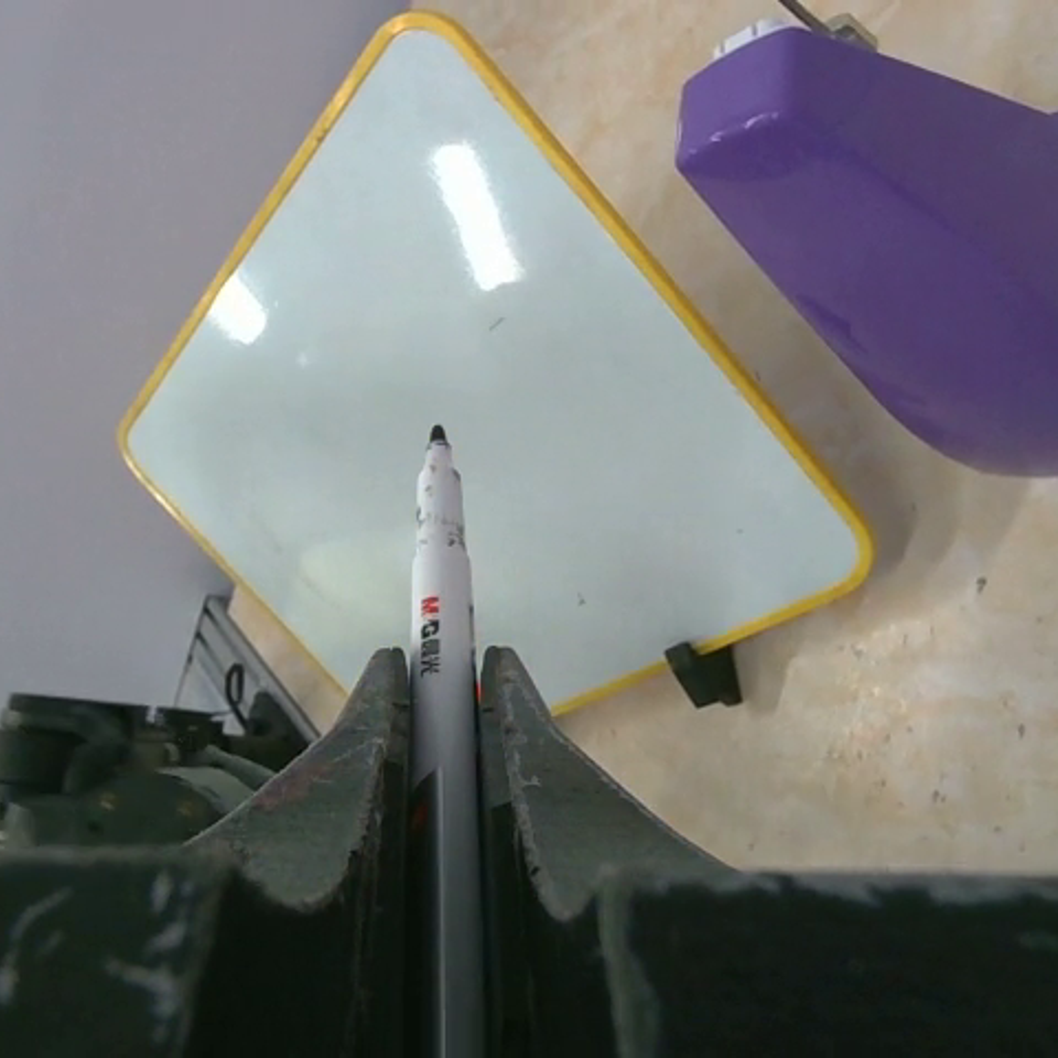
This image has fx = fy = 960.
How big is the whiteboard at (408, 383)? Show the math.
Actual span ≈ 27.6 cm
Edge pixels: (262, 207), (646, 671)
Apparent span = √((646 - 262)² + (671 - 207)²) = 602 px
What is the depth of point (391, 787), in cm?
9.0
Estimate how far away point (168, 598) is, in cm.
102.6
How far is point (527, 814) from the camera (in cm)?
8.4
